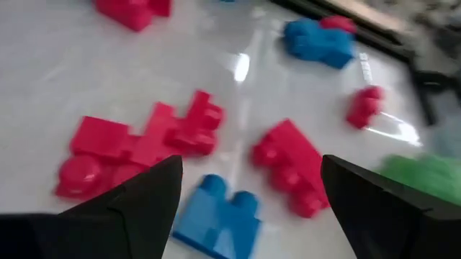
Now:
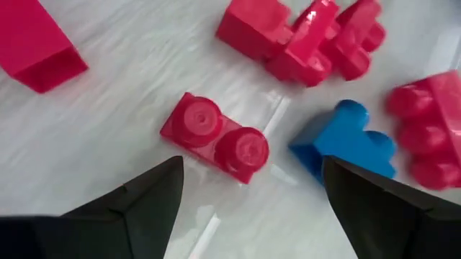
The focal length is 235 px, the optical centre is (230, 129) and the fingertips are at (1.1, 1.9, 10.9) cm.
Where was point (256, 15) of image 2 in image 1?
[96, 143]
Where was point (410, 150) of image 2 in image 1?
[285, 191]
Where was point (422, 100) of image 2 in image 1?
[270, 150]
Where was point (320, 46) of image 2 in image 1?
[164, 141]
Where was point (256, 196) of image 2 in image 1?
out of view
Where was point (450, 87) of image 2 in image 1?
[287, 132]
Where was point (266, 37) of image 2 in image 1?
[109, 155]
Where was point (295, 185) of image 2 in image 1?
out of view
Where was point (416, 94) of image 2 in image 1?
[264, 147]
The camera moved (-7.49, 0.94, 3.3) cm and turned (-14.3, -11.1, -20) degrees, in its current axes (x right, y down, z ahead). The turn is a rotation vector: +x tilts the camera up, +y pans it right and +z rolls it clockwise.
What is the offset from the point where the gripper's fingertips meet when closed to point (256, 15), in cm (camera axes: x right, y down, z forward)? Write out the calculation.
Match in image 1: (96, 143)
Lens distortion: small
Without the rotation = (96, 143) rotated by (14.3, 11.1, 20) degrees = (159, 49)
Disparity in x = 159 - 256 = -97 px
Pixels from centre = 159 - 230 = -71 px
Depth = (focal length * move right - pixels from centre * move ahead) / disparity = (235 * (-7.49) - (-71) * 3.3) / (-97) = (-1760.15 - (-234.3)) / (-97) = -1525.85 / (-97) = 15.7 cm
Right of the camera = (x - centre x) * depth / focal length = (256 - 230) * 15.7 / 235 = 1.7 cm
Down from the camera = (y - centre y) * depth / focal length = (15 - 129) * 15.7 / 235 = -7.6 cm
Offset = (right, down, depth) - fingertips = (1.7, -7.6, 15.7) - (1.1, 1.9, 10.9) = (0.6, -9.5, 4.8) cm
Between the fingers? no
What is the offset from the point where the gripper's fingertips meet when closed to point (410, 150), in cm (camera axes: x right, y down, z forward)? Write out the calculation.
Match in image 1: (285, 191)
Lens distortion: small
Without the rotation = (285, 191) rotated by (14.3, 11.1, 20) degrees = (316, 157)
Disparity in x = 316 - 410 = -94 px
Pixels from centre = 316 - 230 = 86 px
Depth = (focal length * move right - pixels from centre * move ahead) / disparity = (235 * (-7.49) - 86 * 3.3) / (-94) = (-1760.15 - 283.8) / (-94) = -2043.95 / (-94) = 21.7 cm
Right of the camera ≈ 16.8 cm
Down from the camera ≈ 2.0 cm
Offset = (right, down, depth) - fingertips = (16.8, 2.0, 21.7) - (1.1, 1.9, 10.9) = (15.7, 0.1, 10.8) cm
Between the fingers? no
